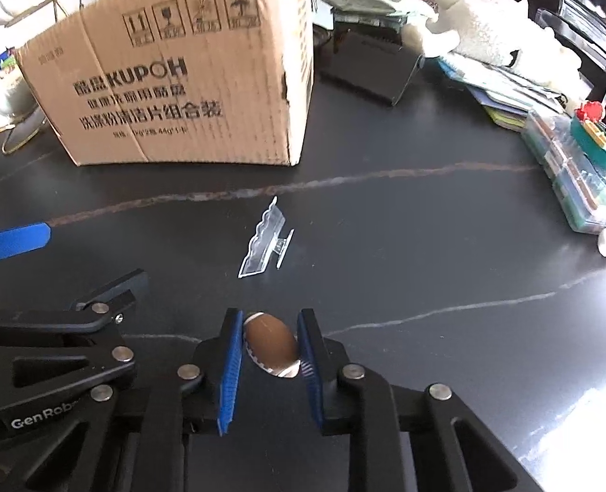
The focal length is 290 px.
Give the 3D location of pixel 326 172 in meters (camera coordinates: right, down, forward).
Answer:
(0.018, -0.055, 0.212)

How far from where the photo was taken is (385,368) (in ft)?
0.46

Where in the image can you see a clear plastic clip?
(265, 246)

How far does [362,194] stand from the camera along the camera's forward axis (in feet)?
0.66

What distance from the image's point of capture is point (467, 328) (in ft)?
0.49

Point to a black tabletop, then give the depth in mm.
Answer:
[441, 262], 171 mm

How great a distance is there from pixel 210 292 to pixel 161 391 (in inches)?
4.04

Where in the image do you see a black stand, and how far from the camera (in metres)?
[366,70], 0.270 metres

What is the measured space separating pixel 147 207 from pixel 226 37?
0.458 ft

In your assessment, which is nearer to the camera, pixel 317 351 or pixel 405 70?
pixel 317 351

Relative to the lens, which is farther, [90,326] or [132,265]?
[132,265]

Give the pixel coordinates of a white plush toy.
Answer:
(493, 37)

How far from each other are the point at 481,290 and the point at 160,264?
0.692ft

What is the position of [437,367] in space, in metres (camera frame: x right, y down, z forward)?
(0.077, 0.067, 0.138)

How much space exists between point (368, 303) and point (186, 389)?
0.376 feet

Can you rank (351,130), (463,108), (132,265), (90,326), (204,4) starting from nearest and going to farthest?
(90,326) < (204,4) < (132,265) < (351,130) < (463,108)

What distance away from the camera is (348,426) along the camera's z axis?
6.7 cm

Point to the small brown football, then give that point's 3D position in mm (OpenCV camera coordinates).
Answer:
[270, 344], at (-12, 38, 107)

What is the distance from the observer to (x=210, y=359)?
82 millimetres

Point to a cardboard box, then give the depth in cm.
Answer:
[183, 88], 15.4 cm

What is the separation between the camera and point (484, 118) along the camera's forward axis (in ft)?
0.86

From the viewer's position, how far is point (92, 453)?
3.8 centimetres

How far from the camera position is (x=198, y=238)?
18.4cm
